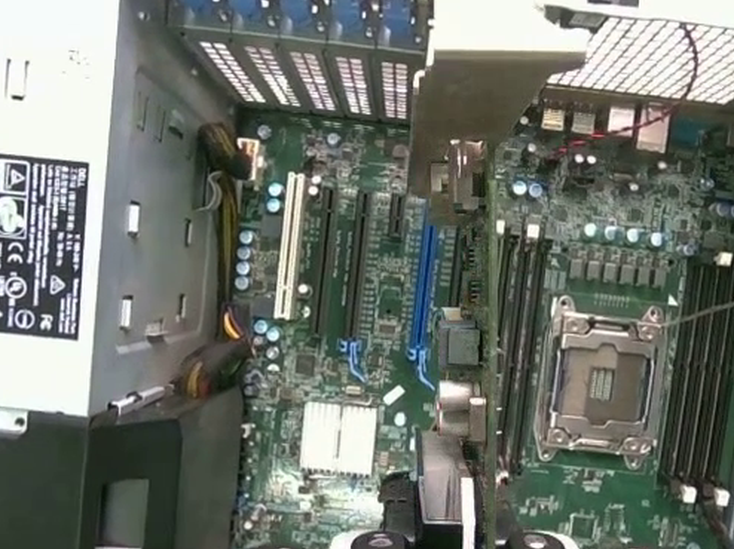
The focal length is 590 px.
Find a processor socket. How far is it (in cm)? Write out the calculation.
Pixel: (602, 368)
Endpoints: (593, 452), (607, 318)
Apparent span = √((607 − 593)² + (452 − 318)²) = 135 px
Physical span ≈ 8.3 cm
Depth = focal length × physical span ÷ apparent span = 590 × 8.3 ÷ 135 = 36.3 cm
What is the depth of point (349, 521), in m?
0.363
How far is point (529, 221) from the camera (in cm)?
35.2
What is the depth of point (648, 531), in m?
0.368
